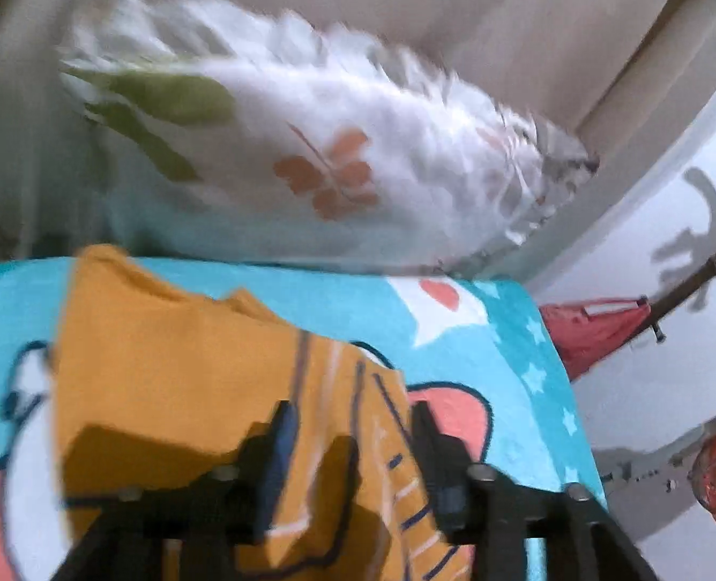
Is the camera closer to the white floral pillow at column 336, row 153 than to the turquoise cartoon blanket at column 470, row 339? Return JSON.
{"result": true}
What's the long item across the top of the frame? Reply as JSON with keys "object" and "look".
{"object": "pillow", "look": "white with green and orange-red leaf or flower print"}
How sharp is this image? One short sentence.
It's soft and a bit blurry overall.
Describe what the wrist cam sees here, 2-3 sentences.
A mustard-yellow piece of fabric with dark and pale stripes lies on a turquoise cartoon-print cover, with the black gripper fingers over it at the bottom. Behind it is a white, pillow-like item with a leaf or flower print, against a beige backdrop. On the right there's a pale surface with a piece of red fabric next to a dark rod.
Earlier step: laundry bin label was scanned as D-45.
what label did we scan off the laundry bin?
It was D-45.
